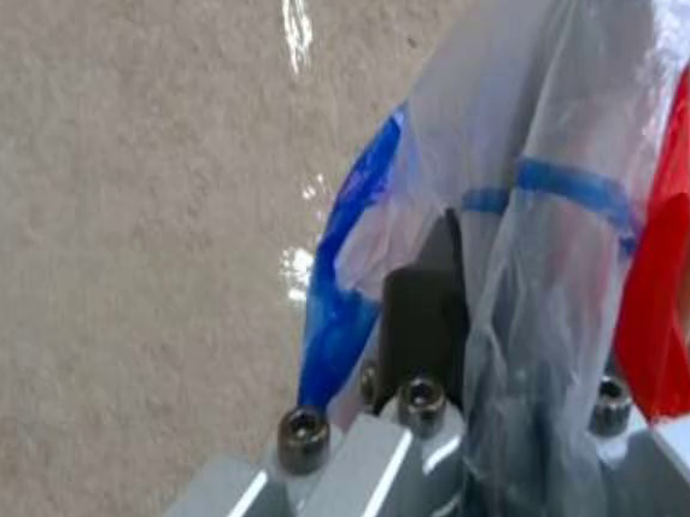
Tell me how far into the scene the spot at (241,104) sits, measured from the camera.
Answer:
533 millimetres
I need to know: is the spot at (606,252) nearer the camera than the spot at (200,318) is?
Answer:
Yep
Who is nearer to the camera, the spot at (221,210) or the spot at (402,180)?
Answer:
The spot at (402,180)
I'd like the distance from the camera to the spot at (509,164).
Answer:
105 millimetres
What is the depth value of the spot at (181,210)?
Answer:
491 millimetres
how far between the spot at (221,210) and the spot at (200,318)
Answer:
71 millimetres
